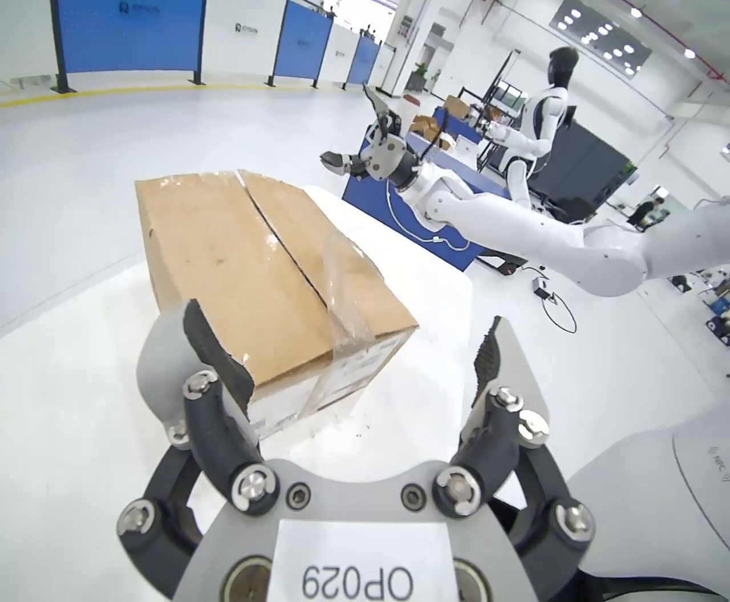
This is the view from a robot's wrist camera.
[request] Estimate the extra distance from the camera to the spot at pixel (x=450, y=261) compared with the spot at pixel (x=422, y=309). Report lengths in inches.
[reply] Close to 21.4 inches.
[request] please estimate depth for the spot at pixel (x=465, y=321)
Report lengths in inches.
[reply] Looks like 26.7 inches.
[request] At which pixel can you see any box, and how far away, in inches?
[reply] (x=246, y=269), 11.2 inches
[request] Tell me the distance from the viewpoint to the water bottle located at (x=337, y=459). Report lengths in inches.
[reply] The camera can't see the water bottle from here.
